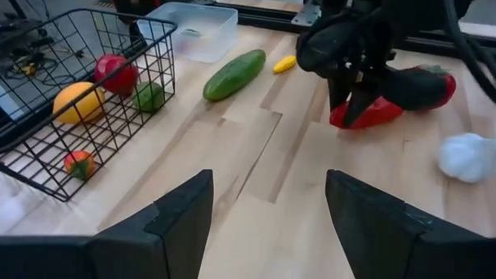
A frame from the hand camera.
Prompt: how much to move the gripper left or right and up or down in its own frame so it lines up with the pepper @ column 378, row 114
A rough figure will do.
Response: Right by 18 centimeters; down by 5 centimeters.

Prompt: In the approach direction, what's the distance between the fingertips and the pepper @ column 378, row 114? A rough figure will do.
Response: Around 27 centimeters.

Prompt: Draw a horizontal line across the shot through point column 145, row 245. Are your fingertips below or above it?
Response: Above.

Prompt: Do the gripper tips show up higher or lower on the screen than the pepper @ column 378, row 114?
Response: Lower.

